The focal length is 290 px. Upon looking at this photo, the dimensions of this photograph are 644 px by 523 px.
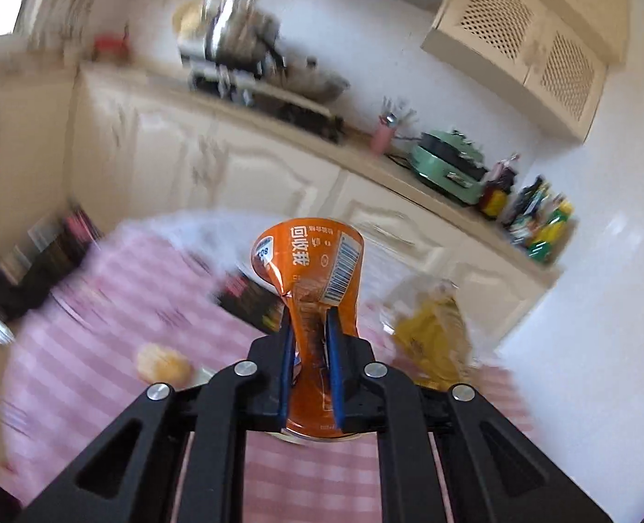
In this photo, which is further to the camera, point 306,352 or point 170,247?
point 170,247

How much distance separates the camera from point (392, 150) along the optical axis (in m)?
1.167

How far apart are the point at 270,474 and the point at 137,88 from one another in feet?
3.616

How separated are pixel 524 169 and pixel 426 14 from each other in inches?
34.57

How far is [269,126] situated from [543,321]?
42.41 inches

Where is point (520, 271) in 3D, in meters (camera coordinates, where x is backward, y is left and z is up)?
(-0.771, -0.648, -0.042)

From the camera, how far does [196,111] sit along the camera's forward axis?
72.0cm

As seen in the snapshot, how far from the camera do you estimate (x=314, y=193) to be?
787mm

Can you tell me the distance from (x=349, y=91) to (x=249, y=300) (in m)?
1.165

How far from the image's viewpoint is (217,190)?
0.835m

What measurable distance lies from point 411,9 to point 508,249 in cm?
111.6

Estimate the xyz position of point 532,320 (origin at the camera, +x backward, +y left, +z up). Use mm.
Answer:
(-805, -752, -223)

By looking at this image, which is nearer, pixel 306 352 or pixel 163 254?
pixel 306 352

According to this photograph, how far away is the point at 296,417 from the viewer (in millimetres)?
98

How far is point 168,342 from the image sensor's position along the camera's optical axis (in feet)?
0.646

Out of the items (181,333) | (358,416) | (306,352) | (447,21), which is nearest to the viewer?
(358,416)

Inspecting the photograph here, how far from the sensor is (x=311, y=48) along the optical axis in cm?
103.6

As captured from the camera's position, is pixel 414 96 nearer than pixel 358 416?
No

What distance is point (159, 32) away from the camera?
1.047 metres

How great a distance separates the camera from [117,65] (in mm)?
959

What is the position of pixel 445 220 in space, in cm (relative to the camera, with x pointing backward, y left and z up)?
(-75.0, -35.0, 11.2)

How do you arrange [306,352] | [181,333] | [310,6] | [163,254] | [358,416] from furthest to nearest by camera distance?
[310,6]
[163,254]
[181,333]
[306,352]
[358,416]

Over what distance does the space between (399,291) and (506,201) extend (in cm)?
95.3
